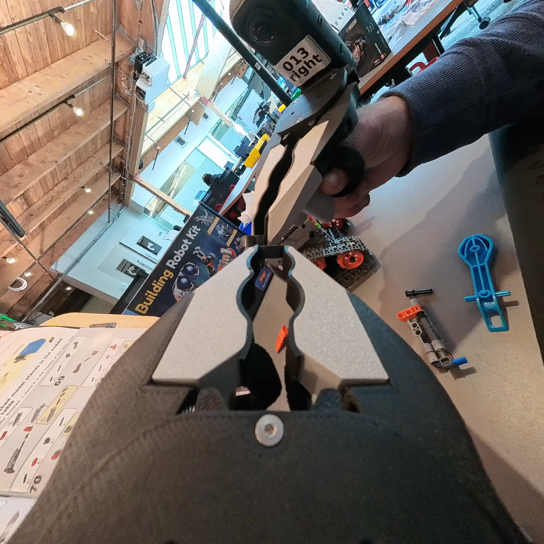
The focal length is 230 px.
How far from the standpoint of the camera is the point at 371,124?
7.55 inches

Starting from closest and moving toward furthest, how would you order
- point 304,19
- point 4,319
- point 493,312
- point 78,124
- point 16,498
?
point 304,19 → point 493,312 → point 16,498 → point 78,124 → point 4,319

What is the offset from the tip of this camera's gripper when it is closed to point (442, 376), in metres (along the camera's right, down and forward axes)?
(0.141, 0.103, 0.038)

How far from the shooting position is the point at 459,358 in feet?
0.58

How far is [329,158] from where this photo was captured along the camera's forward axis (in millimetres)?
166

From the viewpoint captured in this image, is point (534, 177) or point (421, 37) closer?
point (534, 177)

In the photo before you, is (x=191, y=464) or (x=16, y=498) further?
(x=16, y=498)

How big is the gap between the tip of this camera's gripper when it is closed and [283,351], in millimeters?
261

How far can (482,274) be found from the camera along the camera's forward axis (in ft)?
0.66

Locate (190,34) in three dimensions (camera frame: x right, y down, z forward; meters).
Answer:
(-1.626, -4.714, 4.540)

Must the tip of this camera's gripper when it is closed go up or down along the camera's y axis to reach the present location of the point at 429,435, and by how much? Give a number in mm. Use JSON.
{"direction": "down", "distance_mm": 53}

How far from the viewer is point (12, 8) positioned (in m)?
2.29

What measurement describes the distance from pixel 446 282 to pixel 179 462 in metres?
0.27

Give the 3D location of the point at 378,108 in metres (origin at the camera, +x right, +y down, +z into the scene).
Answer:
(0.094, -0.144, 0.201)

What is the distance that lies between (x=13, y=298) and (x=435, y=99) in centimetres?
752.7

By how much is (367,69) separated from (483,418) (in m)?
1.78

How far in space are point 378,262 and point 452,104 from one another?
0.580ft

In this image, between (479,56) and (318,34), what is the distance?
0.462ft

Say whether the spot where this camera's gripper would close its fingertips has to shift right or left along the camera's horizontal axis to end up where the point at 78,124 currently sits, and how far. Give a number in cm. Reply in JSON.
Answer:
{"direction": "left", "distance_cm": 340.9}

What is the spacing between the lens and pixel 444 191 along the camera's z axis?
11.49 inches

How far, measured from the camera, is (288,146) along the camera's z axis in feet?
0.63

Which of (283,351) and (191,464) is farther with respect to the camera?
(283,351)

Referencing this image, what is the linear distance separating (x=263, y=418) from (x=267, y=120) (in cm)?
342.0

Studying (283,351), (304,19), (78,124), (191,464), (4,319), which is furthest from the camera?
(4,319)

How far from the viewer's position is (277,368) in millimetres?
356

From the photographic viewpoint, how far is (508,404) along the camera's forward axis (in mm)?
153

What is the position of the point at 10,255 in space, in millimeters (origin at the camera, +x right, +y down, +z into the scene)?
(-5139, -326, 4482)
